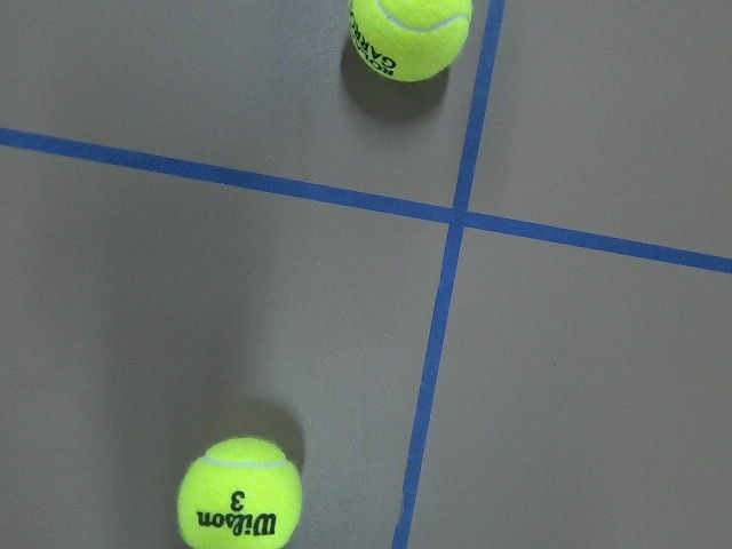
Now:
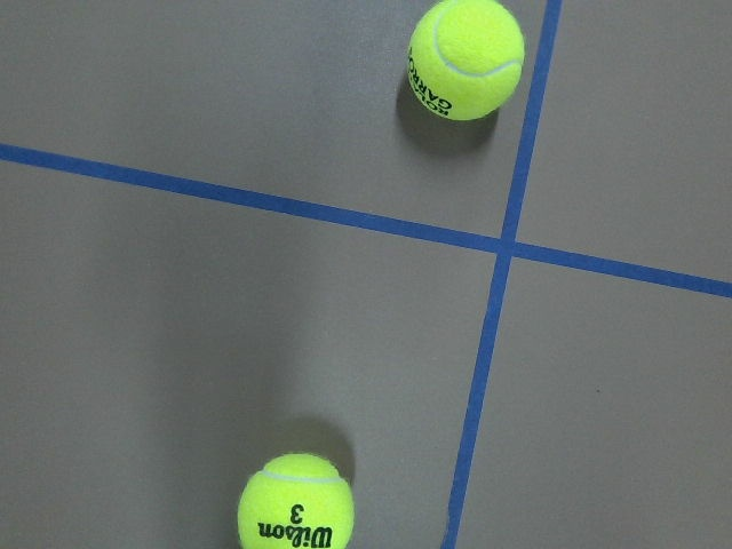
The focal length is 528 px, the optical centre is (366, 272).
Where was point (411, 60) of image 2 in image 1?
[351, 14]
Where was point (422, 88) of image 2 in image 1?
[364, 45]
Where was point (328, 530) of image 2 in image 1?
[272, 516]
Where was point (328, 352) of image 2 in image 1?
[274, 331]
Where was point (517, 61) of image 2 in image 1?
[464, 15]
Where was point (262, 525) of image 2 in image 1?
[201, 514]
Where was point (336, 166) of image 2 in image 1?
[278, 132]
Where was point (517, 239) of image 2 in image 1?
[469, 208]
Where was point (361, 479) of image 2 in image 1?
[312, 463]
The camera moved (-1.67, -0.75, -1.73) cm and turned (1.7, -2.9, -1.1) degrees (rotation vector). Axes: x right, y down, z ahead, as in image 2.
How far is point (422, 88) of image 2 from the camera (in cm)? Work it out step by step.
Same point in image 1: (364, 45)
Lens distortion: small
Without the rotation = (364, 45) rotated by (-1.7, 2.9, 1.1) degrees = (395, 63)
Disparity in x = 395 − 422 = -27 px
Pixels from centre = 395 − 366 = 29 px
Depth = (focal length × move right − pixels from centre × move ahead) ÷ disparity = (528 × (-1.67) − 29 × (-1.73)) ÷ (-27) = (-881.76 − (-50.17)) ÷ (-27) = -831.59 ÷ (-27) = 30.8 cm
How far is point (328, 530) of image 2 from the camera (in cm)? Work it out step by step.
Same point in image 1: (272, 516)
Lens distortion: small
Without the rotation = (272, 516) rotated by (-1.7, 2.9, 1.1) degrees = (293, 532)
Disparity in x = 293 − 328 = -35 px
Pixels from centre = 293 − 366 = -73 px
Depth = (focal length × move right − pixels from centre × move ahead) ÷ disparity = (528 × (-1.67) − (-73) × (-1.73)) ÷ (-35) = (-881.76 − 126.29) ÷ (-35) = -1008.05 ÷ (-35) = 28.8 cm
